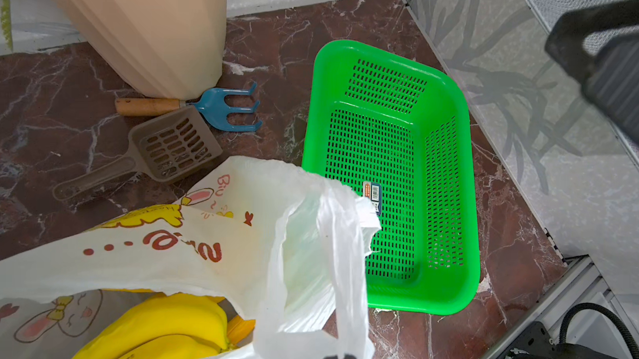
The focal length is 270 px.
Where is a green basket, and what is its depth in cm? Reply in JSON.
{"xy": [440, 189], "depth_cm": 45.3}
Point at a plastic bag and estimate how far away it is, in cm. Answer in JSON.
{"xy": [207, 238], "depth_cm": 24.1}
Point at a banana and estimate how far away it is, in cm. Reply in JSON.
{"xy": [157, 331], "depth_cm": 21.6}
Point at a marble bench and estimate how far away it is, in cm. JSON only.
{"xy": [413, 354], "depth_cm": 41.5}
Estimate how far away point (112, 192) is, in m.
0.359
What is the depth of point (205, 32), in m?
0.331
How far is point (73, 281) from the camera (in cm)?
18.0
